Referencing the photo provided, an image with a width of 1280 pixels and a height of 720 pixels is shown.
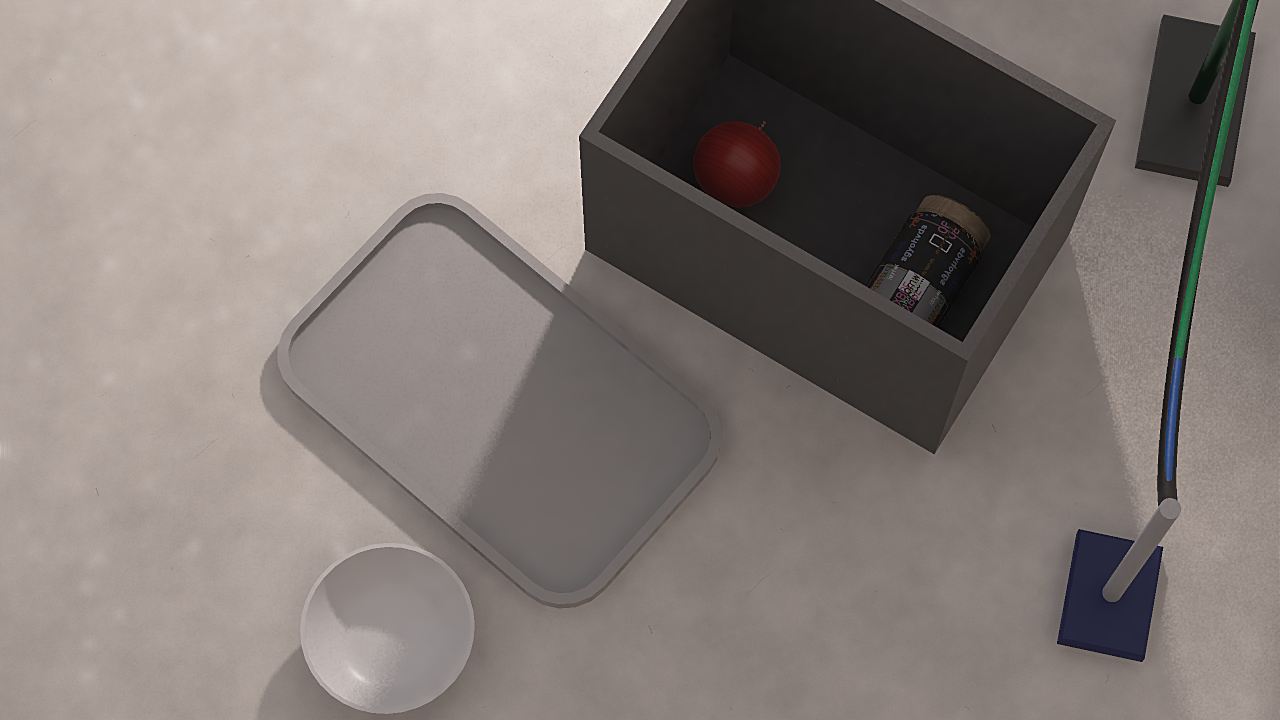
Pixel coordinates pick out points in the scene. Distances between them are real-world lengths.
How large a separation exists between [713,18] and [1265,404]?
49.2cm

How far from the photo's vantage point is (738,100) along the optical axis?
2122 mm

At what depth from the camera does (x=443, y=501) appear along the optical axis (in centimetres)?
202.5

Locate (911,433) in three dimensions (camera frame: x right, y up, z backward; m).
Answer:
(0.196, -0.053, -2.026)

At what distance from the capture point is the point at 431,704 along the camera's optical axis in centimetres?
198.2

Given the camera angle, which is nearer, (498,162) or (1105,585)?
(1105,585)

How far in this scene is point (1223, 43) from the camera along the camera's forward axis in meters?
2.004

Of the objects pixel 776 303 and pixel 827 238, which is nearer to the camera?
pixel 776 303

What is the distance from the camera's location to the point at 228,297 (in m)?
2.076

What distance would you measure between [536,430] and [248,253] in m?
0.256

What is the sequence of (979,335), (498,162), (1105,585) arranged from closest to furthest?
(979,335)
(1105,585)
(498,162)

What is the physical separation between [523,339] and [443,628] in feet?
0.736

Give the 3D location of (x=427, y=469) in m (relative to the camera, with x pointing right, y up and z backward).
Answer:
(-0.154, -0.079, -2.032)

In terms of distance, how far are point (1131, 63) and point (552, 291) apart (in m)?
0.476

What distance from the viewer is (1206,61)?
6.708 ft

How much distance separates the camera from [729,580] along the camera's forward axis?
2010 mm

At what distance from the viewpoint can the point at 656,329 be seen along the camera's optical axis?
2068 millimetres

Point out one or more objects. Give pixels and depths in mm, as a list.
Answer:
- bowl (387, 628): 1995 mm
- jar (931, 258): 2017 mm
